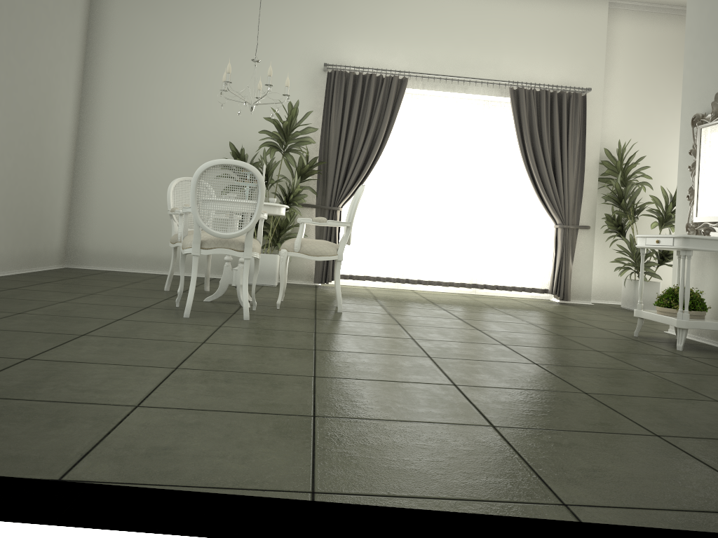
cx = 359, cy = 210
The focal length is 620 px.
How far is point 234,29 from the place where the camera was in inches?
297

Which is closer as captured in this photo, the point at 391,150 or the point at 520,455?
the point at 520,455

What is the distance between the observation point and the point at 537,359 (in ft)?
11.5

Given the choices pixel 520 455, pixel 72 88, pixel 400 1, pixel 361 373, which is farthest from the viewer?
pixel 400 1

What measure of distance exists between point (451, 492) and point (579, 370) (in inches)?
78.1

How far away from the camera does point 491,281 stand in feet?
24.8

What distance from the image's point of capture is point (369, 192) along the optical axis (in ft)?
24.8

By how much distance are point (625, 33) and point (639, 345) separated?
5.26m

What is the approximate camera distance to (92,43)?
7.43 m

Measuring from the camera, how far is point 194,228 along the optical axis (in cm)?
410

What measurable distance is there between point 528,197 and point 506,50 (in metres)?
1.88

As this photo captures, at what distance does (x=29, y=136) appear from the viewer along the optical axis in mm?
6188

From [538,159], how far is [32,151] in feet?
18.4

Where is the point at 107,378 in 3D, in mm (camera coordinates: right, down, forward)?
(-963, 644, 2371)

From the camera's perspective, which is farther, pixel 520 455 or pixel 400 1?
pixel 400 1

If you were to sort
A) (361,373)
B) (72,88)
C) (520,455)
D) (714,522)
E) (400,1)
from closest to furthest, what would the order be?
1. (714,522)
2. (520,455)
3. (361,373)
4. (72,88)
5. (400,1)

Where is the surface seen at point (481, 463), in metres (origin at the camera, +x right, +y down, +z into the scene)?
(0.35, 0.72, 1.75)

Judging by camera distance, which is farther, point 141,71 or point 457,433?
point 141,71

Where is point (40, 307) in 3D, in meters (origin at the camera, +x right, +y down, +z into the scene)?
(-2.08, 0.63, 4.05)

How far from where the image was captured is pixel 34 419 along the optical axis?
6.04ft

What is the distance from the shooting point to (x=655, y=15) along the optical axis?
27.0 feet

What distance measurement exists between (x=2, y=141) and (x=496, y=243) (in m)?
5.39

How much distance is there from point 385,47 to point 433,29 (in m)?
0.64
